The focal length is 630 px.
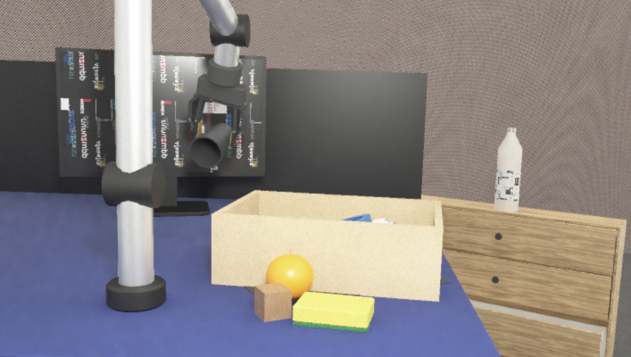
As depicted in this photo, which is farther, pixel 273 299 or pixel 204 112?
pixel 204 112

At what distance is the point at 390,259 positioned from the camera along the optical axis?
3.309ft

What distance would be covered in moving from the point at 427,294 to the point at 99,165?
3.249ft

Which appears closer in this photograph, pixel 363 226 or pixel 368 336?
pixel 368 336

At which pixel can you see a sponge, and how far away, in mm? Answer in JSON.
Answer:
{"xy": [334, 311], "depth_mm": 871}

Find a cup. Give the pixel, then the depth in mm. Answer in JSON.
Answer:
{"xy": [209, 149], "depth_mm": 1455}

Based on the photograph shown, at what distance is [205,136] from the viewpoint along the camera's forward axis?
1.373m

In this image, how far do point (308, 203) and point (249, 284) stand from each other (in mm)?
270

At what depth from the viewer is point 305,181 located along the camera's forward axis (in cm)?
185.8

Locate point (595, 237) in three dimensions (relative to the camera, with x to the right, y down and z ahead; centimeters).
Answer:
(96.8, 20.5, 214.4)

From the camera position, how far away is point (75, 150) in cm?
161.7

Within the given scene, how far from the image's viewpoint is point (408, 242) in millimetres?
1000

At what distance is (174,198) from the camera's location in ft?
5.563

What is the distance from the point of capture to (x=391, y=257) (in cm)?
100.8

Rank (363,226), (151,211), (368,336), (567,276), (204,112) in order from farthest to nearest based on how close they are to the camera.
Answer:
(567,276) > (204,112) > (363,226) > (151,211) > (368,336)

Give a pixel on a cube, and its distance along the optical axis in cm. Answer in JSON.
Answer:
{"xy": [272, 302], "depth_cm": 90.1}

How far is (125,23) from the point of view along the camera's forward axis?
0.890 meters

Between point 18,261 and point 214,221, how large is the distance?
40.9cm

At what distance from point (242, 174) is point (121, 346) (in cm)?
93.7

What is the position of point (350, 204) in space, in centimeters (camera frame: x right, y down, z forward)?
(7.0, 5.3, 126.1)
